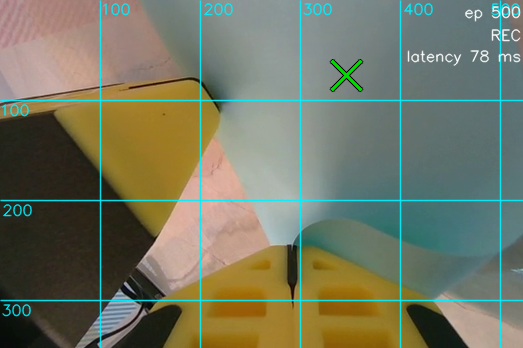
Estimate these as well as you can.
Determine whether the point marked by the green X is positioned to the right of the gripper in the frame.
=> Yes.
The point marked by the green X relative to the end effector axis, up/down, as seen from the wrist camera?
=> 2.0 in up.
